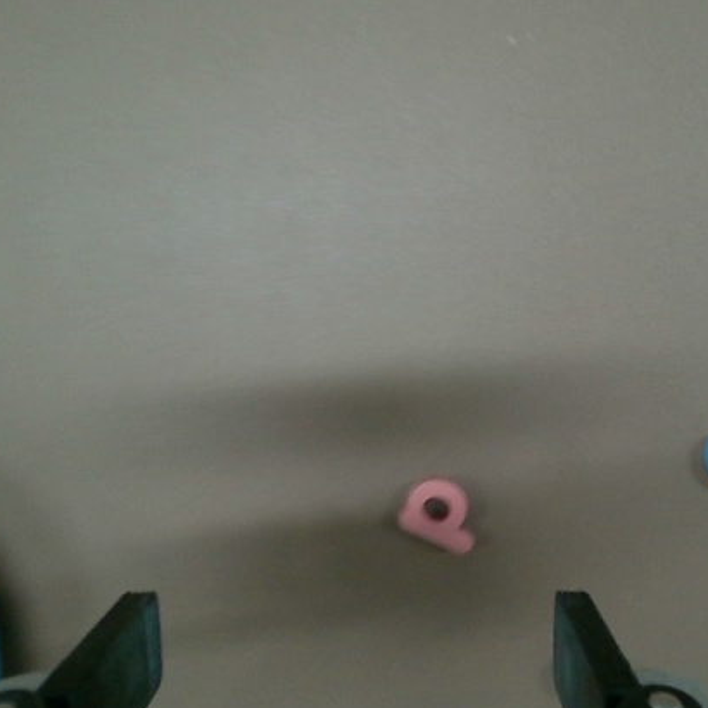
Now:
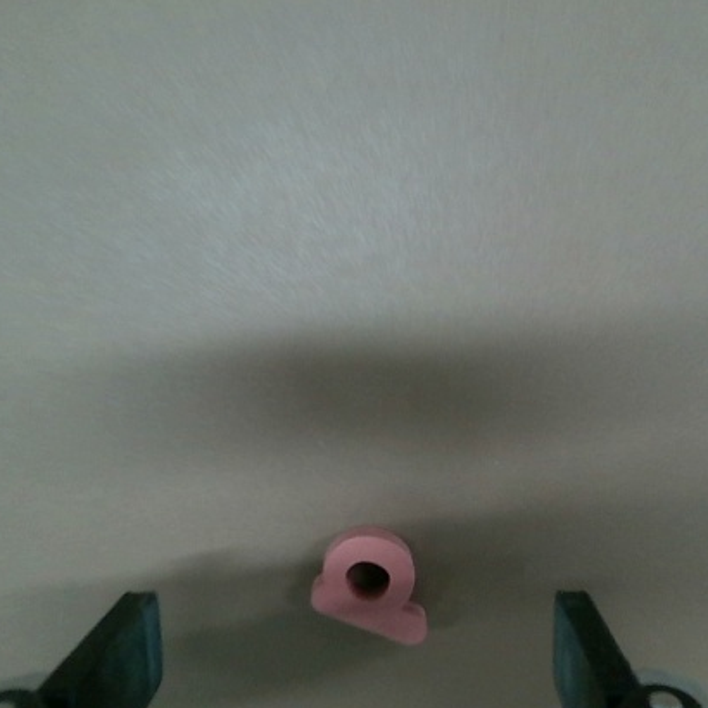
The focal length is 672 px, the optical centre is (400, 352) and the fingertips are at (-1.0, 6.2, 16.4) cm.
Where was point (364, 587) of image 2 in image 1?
[434, 513]
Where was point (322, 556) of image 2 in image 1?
[406, 494]
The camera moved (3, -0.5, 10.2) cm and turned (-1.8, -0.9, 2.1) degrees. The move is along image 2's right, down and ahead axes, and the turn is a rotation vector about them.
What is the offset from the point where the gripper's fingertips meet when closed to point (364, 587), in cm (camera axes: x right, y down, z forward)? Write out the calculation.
Same point in image 1: (434, 513)
Lens distortion: small
Without the rotation = (434, 513) rotated by (1.8, 0.9, -2.1) degrees = (450, 489)
Disparity in y = 489 − 587 = -98 px
Pixels from centre = 489 − 352 = 137 px
Depth = (focal length × move down − pixels from centre × move ahead) / disparity = (672 × (-0.5) − 137 × 10.2) / (-98) = (-336 − 1397.4) / (-98) = -1733.4 / (-98) = 17.7 cm
Right of the camera = (x − centre x) × depth / focal length = (364 − 400) × 17.7 / 672 = -0.9 cm
Down from the camera = (y − centre y) × depth / focal length = (587 − 352) × 17.7 / 672 = 6.2 cm
Offset = (right, down, depth) − fingertips = (-0.9, 6.2, 17.7) − (-1.0, 6.2, 16.4) = (0.1, 0.0, 1.3) cm
Would closing now pinch that exact spot? maybe
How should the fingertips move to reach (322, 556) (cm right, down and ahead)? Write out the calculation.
Same point in image 1: (406, 494)
Lens distortion: small
Without the rotation = (406, 494) rotated by (1.8, 0.9, -2.1) degrees = (421, 472)
Disparity in x = 421 − 322 = 99 px
Pixels from centre = 421 − 400 = 21 px
Depth = (focal length × move right − pixels from centre × move ahead) / disparity = (672 × 3 − 21 × 10.2) / 99 = (2016 − 214.2) / 99 = 1801.8 / 99 = 18.2 cm
Right of the camera = (x − centre x) × depth / focal length = (322 − 400) × 18.2 / 672 = -2.1 cm
Down from the camera = (y − centre y) × depth / focal length = (556 − 352) × 18.2 / 672 = 5.5 cm
Offset = (right, down, depth) − fingertips = (-2.1, 5.5, 18.2) − (-1.0, 6.2, 16.4) = (-1.1, -0.7, 1.8) cm
Would closing now pinch that exact spot? no
